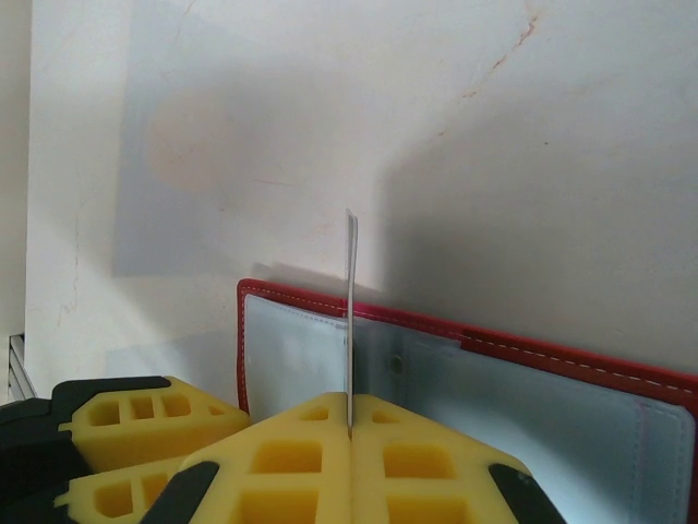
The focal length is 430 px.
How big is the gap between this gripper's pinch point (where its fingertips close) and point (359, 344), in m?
0.044

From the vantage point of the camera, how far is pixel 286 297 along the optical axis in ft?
0.533

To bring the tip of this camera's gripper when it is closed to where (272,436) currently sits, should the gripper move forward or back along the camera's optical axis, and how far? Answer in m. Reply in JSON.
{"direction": "back", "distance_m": 0.022}

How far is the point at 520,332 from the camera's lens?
10.5 cm

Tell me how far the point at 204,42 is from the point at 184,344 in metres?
0.153

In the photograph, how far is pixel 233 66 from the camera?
18.8 cm

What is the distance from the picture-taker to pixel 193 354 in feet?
0.728

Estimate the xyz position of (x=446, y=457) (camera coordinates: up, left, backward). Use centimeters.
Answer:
(-3.1, -1.6, -6.8)

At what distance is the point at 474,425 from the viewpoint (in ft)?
0.368

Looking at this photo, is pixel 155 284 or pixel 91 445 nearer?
pixel 91 445

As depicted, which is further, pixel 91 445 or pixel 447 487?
pixel 91 445

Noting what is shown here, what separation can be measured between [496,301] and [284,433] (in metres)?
0.064

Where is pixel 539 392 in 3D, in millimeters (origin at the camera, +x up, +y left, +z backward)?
(-31, -46, -101)

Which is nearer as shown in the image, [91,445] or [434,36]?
[434,36]

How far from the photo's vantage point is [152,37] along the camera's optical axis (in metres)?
0.247

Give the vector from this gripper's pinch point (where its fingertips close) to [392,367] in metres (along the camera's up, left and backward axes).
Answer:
(0.002, -0.012, -0.036)

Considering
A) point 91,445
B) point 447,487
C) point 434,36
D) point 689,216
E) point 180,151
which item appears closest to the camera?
point 447,487

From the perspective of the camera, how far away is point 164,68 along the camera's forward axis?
9.33 inches

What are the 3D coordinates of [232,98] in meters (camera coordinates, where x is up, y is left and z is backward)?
(0.073, 0.051, -0.190)

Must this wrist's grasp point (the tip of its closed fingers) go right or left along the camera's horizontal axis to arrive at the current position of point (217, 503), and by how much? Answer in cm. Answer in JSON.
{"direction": "left", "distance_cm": 1.8}

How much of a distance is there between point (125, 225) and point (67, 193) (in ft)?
0.493

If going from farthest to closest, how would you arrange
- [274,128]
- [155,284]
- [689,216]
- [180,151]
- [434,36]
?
[155,284] → [180,151] → [274,128] → [434,36] → [689,216]

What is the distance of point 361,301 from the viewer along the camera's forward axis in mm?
141

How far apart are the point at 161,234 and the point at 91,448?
5.17 inches

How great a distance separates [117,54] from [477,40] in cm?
27.1

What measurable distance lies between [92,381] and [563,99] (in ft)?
0.580

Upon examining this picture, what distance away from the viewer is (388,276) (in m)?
0.133
